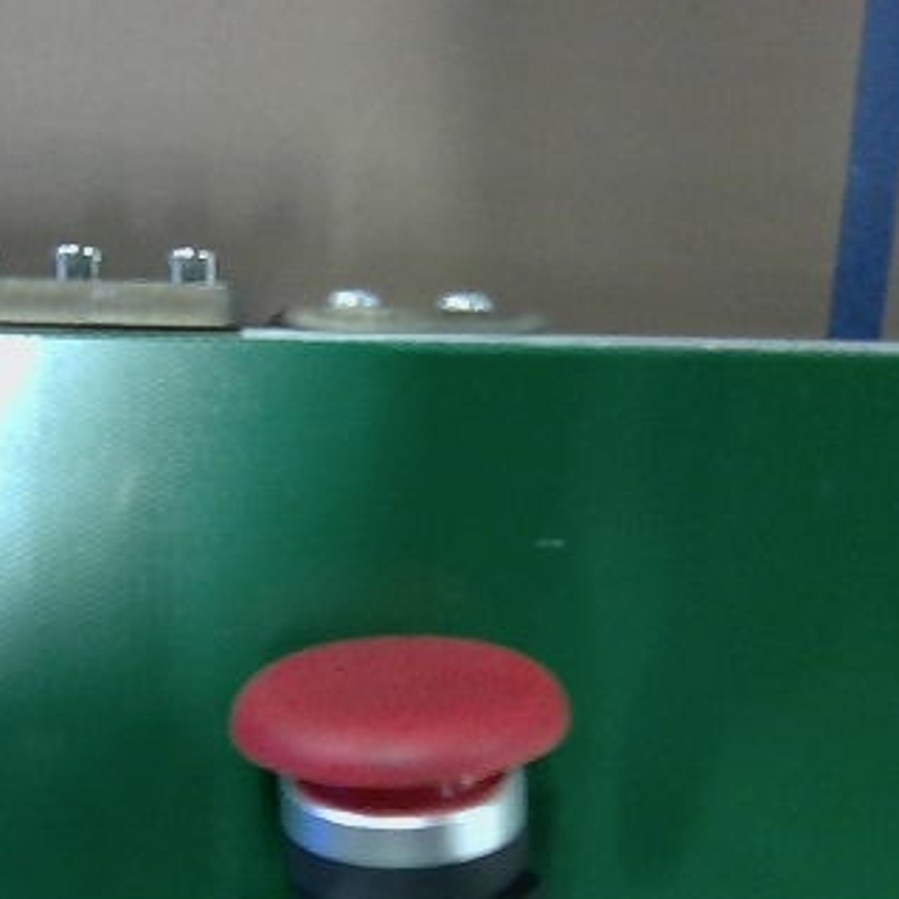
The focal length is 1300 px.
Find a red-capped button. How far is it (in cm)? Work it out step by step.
Position in the image: (386, 714)
Opposite edges: (234, 713), (568, 713)
Size in the image = 568 − 234 = 334 px
Real size ≈ 4.3 cm
Distance from the camera = focal length × real size / size in the image = 1300 × 4.3 / 334 = 16.7 cm
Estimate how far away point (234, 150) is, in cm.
22.6
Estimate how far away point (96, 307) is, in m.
0.16
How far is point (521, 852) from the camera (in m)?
0.17
